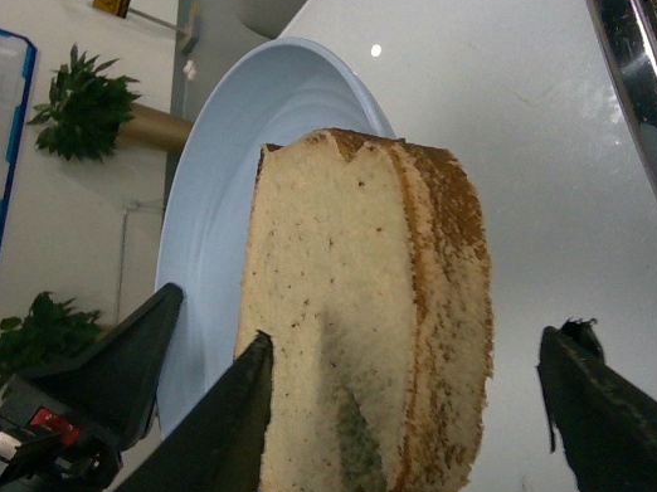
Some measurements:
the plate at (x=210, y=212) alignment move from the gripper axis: 3.1 in left, then 2.2 in down
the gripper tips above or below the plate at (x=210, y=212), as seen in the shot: below
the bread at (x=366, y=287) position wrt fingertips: 0.1 in left, then 0.3 in up, then 0.2 in forward
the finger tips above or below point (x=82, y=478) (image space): above
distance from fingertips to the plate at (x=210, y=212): 7.4 in
